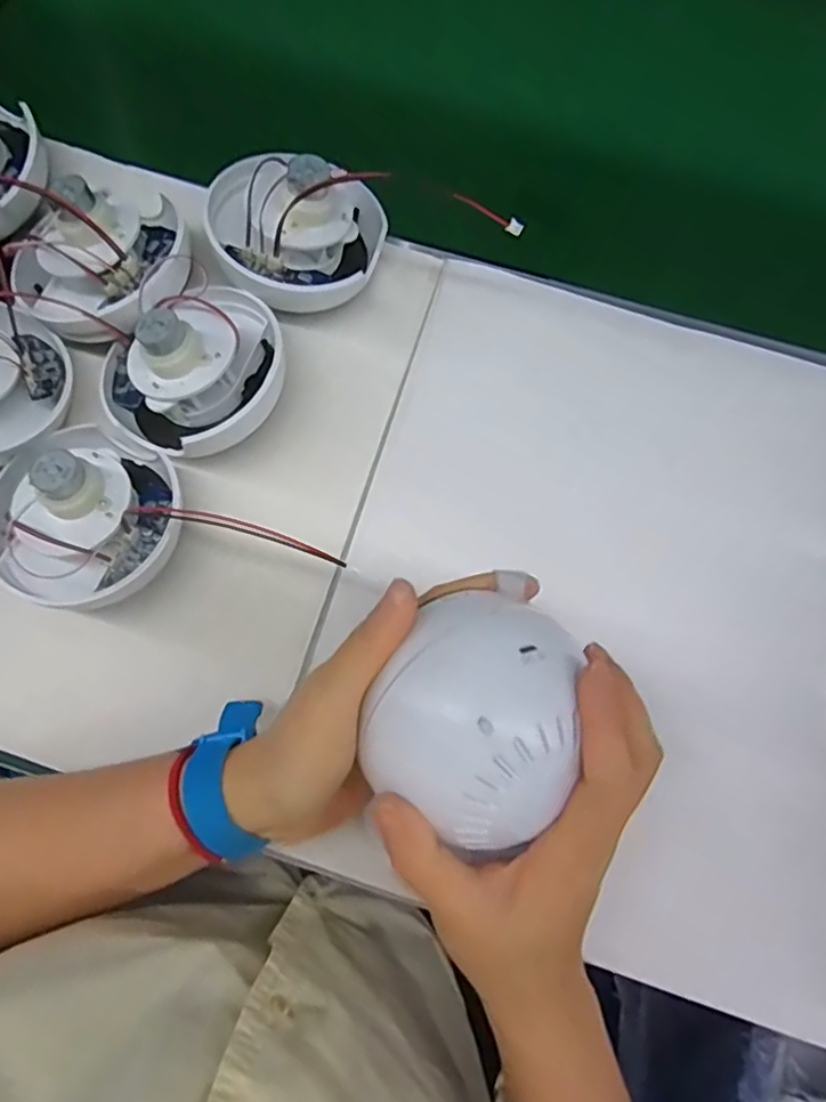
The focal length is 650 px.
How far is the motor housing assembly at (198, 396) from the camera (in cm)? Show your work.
Endpoints: (101, 372), (285, 372)
True size ~ 10.2 cm
Size in the image = 285 - 101 = 184 px
Depth = focal length * true size / size in the image = 650 * 10.2 / 184 = 36.0 cm
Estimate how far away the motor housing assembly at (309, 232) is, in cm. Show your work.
Endpoints: (204, 230), (388, 230)
True size ~ 11.0 cm
Size in the image = 388 - 204 = 184 px
Depth = focal length * true size / size in the image = 650 * 11.0 / 184 = 38.9 cm
